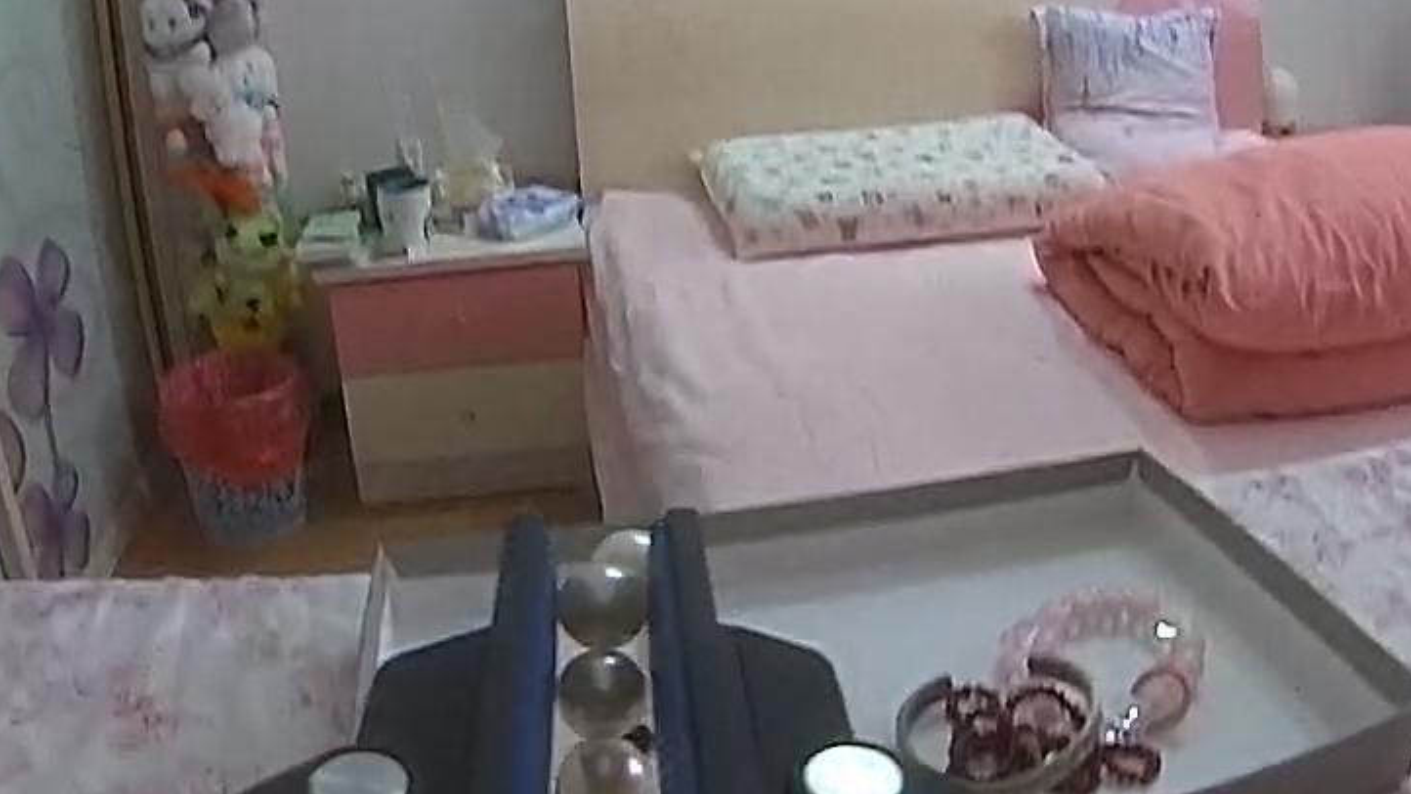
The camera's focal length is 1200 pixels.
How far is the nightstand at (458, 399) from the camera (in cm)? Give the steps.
True span ≈ 46.4 cm
Edges: (445, 236), (466, 494)
Span in the image = √((466 − 445)² + (494 − 236)²) = 259 px
Distance from the camera = focal length × true span ÷ span in the image = 1200 × 46.4 ÷ 259 = 215.0 cm
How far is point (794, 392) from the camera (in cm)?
141.0
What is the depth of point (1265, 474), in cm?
50.8
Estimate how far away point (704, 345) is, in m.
1.562
